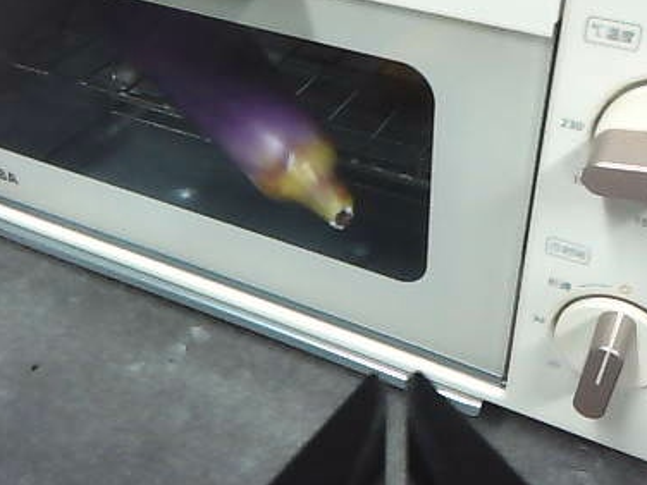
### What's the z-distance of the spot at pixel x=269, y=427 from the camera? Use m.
0.319

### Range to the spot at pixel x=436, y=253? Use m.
0.262

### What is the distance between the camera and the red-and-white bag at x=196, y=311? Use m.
no red-and-white bag in this image

